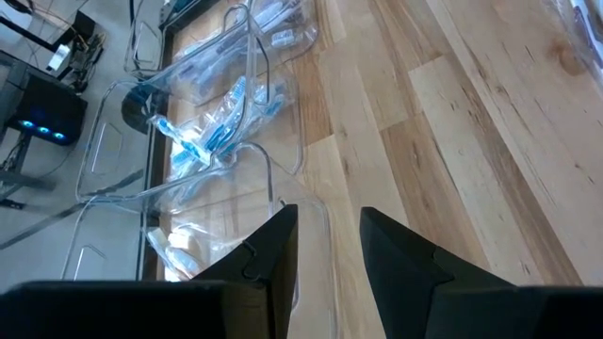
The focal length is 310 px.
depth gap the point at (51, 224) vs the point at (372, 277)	2.707 m.
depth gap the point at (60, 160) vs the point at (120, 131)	2.856 m.
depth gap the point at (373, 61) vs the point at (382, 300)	0.243 m.
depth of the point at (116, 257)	0.363 m.
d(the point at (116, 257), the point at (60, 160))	3.829 m.
